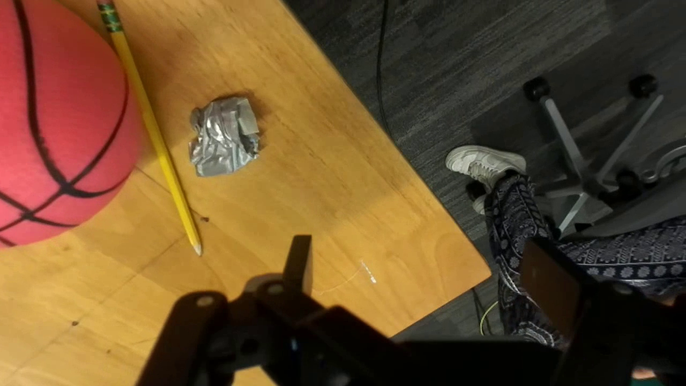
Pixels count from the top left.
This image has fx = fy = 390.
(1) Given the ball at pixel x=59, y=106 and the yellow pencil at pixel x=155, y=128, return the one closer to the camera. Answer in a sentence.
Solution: That would be the ball.
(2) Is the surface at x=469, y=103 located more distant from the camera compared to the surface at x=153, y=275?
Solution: Yes
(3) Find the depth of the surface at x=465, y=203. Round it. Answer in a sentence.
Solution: The camera is 150 cm from the surface at x=465, y=203.
